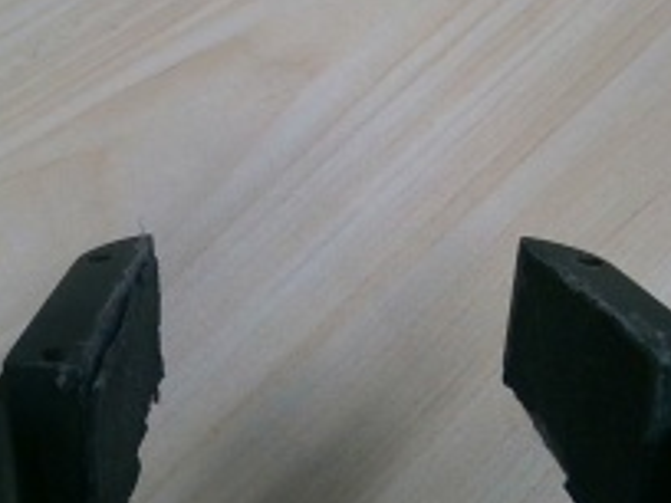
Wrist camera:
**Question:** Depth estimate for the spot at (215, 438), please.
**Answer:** 132 millimeters

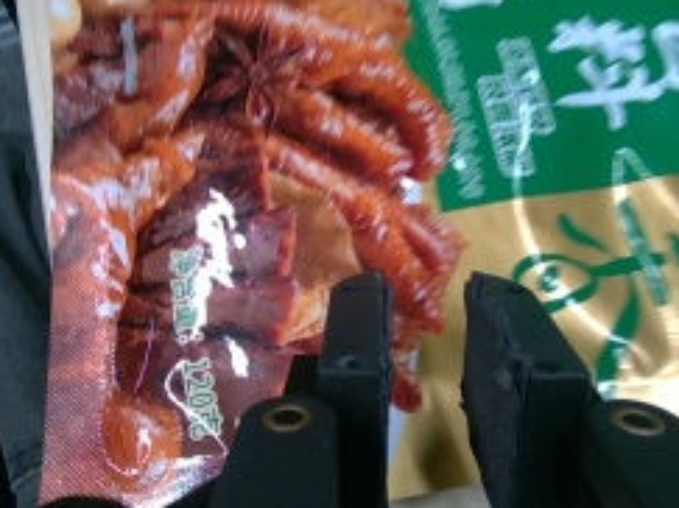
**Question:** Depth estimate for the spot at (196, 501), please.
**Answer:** 63 millimeters

